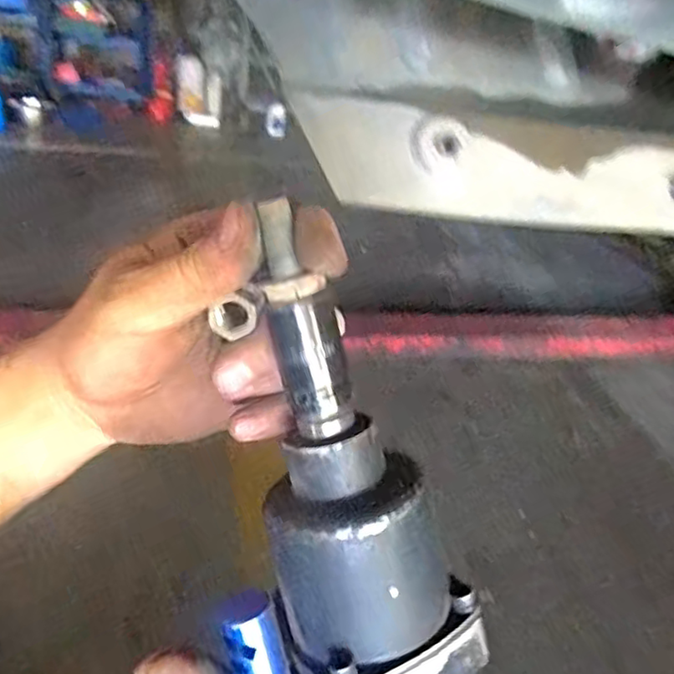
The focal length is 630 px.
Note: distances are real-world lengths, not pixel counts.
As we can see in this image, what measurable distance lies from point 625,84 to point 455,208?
236 millimetres

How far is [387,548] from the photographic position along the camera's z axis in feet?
0.66

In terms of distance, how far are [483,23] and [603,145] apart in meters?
0.16

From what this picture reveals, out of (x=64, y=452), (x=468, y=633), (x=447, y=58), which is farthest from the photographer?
(x=447, y=58)

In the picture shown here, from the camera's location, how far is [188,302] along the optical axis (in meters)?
0.21

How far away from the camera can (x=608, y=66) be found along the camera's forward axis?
0.60 meters

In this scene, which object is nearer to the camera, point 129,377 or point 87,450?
point 129,377

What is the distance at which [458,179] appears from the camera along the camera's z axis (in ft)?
1.75

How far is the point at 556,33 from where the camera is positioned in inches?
23.27

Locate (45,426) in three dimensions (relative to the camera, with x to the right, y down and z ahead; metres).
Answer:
(-0.125, 0.038, 0.268)

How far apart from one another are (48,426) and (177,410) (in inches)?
2.30

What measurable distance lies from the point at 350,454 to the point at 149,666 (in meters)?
0.09

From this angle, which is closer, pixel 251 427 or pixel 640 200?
pixel 251 427

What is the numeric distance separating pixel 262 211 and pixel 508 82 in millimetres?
458

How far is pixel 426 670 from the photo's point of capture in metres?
0.21

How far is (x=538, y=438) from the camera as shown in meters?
1.45

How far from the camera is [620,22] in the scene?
0.36 metres

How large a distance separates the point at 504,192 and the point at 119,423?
410 millimetres

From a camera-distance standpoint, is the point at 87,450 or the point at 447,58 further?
the point at 447,58

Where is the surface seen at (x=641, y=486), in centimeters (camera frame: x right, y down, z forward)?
(65.1, 31.9, 133.8)

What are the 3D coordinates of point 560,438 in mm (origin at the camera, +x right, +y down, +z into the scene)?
(520, 236, 1456)

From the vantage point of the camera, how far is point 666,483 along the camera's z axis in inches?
54.87

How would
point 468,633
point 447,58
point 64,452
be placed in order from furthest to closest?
point 447,58
point 64,452
point 468,633
